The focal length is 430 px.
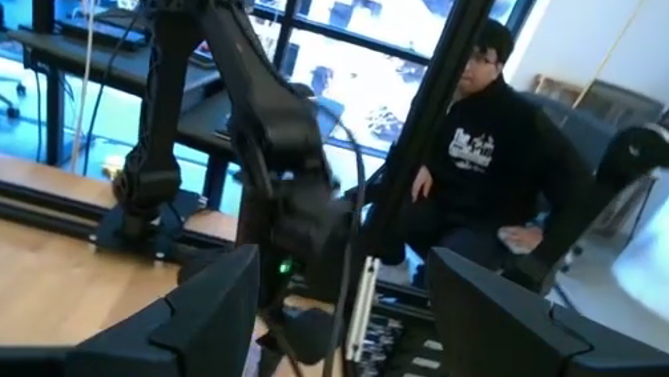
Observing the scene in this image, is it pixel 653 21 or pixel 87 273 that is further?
pixel 653 21

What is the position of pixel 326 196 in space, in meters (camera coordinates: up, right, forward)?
(-0.007, -0.008, 0.360)

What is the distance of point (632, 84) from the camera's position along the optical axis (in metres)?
3.057

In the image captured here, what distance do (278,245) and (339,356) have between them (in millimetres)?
341

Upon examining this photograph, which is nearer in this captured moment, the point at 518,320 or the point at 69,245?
the point at 518,320

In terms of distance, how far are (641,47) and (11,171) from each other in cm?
353.8

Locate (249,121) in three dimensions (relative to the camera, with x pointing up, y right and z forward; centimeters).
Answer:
(5.7, -7.4, 36.8)

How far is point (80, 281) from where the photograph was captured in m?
0.588

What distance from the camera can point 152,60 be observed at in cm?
53.4

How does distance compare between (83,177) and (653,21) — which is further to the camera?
(653,21)

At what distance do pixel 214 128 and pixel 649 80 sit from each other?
3.206 metres

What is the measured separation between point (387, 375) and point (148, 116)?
574mm

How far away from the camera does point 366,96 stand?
3.509 meters

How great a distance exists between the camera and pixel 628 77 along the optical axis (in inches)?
119.77

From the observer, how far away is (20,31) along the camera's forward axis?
986 millimetres

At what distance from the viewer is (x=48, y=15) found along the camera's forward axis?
3.260 ft

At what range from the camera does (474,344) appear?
84mm

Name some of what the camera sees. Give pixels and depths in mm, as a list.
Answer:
- person (484,173): 1276 mm
